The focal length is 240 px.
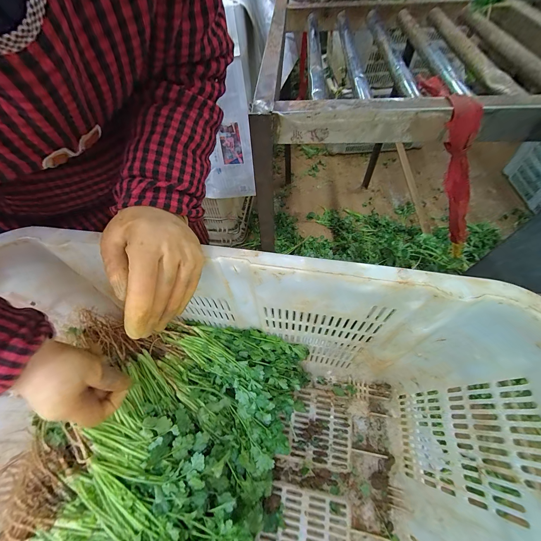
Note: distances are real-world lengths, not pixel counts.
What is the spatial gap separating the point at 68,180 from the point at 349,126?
376 millimetres

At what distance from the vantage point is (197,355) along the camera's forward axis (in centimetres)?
44.1

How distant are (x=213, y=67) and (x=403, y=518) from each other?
719mm

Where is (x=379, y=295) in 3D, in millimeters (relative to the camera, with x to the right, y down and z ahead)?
(120, 27, 268)

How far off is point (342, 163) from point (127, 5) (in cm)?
144.0

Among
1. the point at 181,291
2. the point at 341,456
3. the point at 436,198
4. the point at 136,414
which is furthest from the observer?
the point at 436,198

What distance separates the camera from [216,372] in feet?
1.422

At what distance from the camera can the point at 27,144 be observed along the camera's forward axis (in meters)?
0.199

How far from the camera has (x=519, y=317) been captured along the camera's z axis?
0.235m

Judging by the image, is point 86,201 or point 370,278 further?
point 86,201

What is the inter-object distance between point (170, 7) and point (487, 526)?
59.2 cm

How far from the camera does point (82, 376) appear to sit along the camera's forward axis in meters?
0.271

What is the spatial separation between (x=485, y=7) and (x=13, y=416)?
1049 millimetres

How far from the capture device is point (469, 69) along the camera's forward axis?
1.167 feet

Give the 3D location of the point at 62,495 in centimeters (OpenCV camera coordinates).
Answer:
(-28.6, 30.9, 33.6)

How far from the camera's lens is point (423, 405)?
408 millimetres

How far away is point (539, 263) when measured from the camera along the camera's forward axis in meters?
0.313

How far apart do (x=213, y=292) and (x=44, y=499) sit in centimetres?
36.2

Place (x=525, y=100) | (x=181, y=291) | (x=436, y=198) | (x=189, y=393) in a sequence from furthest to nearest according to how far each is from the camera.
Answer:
(x=436, y=198)
(x=189, y=393)
(x=525, y=100)
(x=181, y=291)

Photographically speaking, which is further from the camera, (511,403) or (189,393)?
(189,393)

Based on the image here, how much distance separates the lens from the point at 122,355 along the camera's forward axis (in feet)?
1.347

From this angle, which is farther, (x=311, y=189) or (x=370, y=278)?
(x=311, y=189)

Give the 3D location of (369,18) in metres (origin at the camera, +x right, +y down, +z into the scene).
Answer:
(0.192, -0.489, 0.475)
